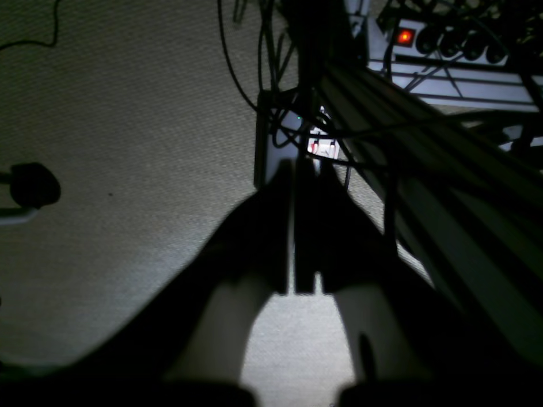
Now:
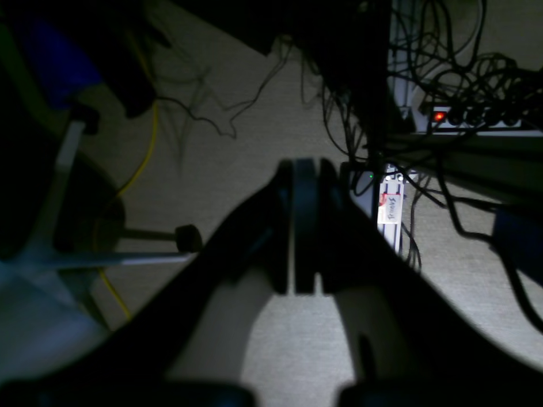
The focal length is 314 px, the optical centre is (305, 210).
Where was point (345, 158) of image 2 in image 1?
[267, 86]
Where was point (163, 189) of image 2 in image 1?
out of view
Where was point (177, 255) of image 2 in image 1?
[15, 212]
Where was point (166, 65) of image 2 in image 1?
out of view
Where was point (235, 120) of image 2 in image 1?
out of view
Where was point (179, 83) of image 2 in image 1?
out of view
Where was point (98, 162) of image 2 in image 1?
out of view
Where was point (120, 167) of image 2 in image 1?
out of view
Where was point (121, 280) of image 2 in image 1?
out of view
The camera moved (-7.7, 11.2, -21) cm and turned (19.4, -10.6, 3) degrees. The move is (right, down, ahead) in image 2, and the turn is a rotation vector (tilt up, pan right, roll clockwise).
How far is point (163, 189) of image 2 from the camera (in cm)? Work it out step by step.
Same point in image 1: out of view, so can't triangulate
Depth ≈ 86.8 cm
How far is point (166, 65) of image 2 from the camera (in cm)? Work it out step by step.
Same point in image 1: out of view, so can't triangulate
Depth ≈ 80.3 cm
